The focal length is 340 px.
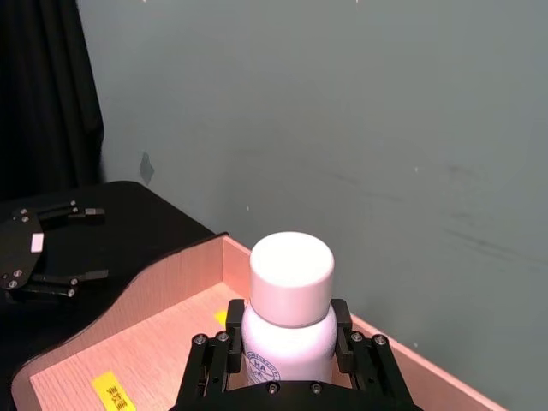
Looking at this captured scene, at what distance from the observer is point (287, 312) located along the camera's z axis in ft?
0.411

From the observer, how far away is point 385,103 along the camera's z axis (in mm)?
332

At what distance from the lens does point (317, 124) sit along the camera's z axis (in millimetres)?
397

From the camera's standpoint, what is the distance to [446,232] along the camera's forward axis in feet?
1.059

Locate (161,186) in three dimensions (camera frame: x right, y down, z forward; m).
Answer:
(-0.236, -0.042, 0.720)

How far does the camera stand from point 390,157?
343mm

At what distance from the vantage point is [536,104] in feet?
0.822

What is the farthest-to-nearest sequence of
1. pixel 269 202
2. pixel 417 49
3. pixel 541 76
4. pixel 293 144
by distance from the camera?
pixel 269 202 → pixel 293 144 → pixel 417 49 → pixel 541 76

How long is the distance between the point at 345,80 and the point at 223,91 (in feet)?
0.687

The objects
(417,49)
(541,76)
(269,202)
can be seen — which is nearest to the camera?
(541,76)

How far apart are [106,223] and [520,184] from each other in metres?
0.606

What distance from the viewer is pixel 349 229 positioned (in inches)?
15.82

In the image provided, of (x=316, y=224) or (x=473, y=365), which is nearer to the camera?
(x=473, y=365)

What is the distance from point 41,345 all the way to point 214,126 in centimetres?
36.3

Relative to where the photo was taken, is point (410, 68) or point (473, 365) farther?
point (473, 365)

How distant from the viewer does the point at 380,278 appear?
38.8cm

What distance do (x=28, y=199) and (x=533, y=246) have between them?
801mm

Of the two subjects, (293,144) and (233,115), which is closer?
(293,144)

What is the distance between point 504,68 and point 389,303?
0.850ft

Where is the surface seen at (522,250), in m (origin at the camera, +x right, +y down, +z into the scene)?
(0.211, 0.038, 0.281)

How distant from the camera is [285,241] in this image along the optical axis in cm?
14.1

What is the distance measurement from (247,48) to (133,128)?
1.342 feet

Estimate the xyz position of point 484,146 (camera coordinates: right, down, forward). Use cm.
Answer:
(17.9, -5.0, 28.2)
